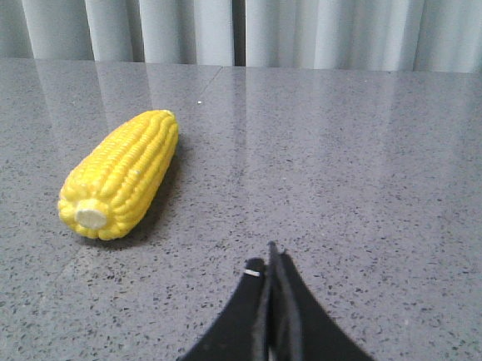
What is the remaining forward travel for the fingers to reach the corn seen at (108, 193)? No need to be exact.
Looks like 5 in.

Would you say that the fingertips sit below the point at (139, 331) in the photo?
No.

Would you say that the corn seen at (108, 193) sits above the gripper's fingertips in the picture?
Yes.

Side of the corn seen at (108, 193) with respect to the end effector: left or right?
I'd say left.

